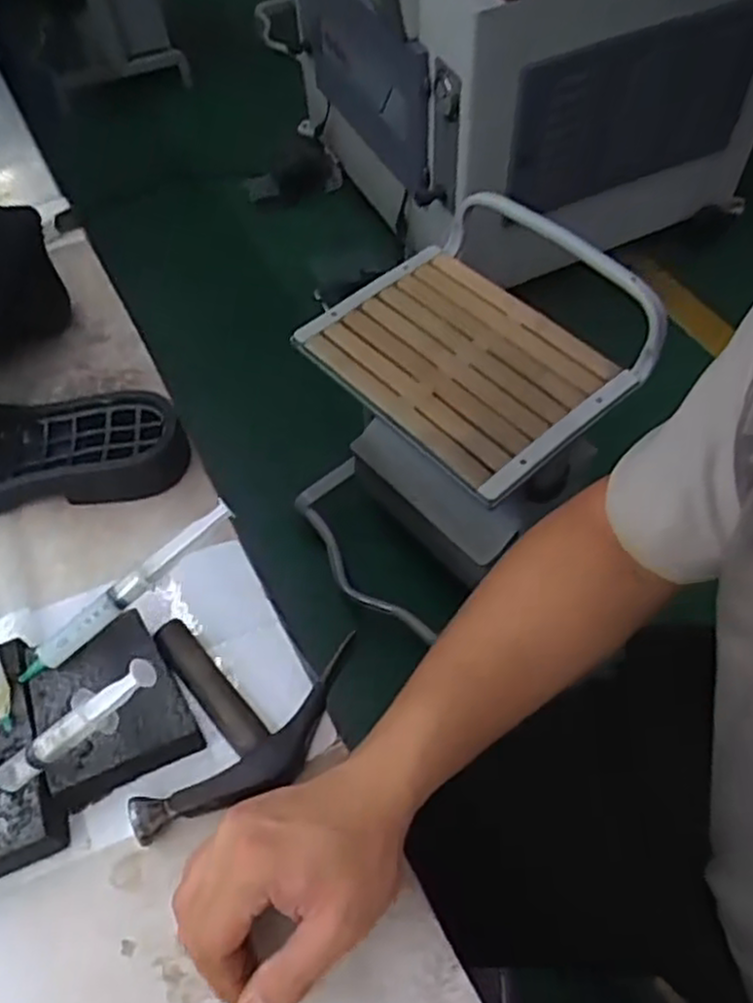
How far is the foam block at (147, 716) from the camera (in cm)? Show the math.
Edges: (47, 785), (193, 713)
Physical size ≈ 10.2 cm
Size in the image = sqrt((193 - 47)^2 + (785 - 713)^2) = 163 px
Focal length ≈ 760 px
Depth = focal length * physical size / size in the image = 760 * 10.2 / 163 = 47.6 cm
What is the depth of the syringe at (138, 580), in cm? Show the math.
Edges: (19, 681), (228, 507)
Physical size ≈ 17.0 cm
Size in the image = sqrt((228 - 19)^2 + (681 - 507)^2) = 272 px
Depth = focal length * physical size / size in the image = 760 * 17.0 / 272 = 47.5 cm
